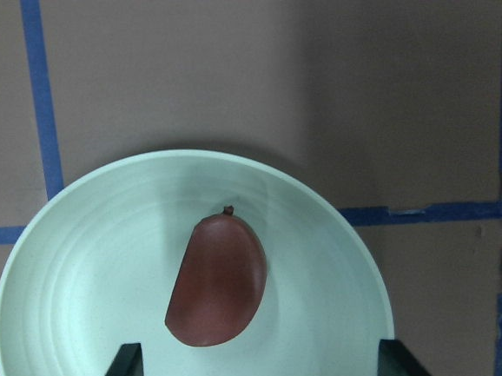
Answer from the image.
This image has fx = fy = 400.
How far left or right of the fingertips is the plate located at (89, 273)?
3.4 inches to the left.
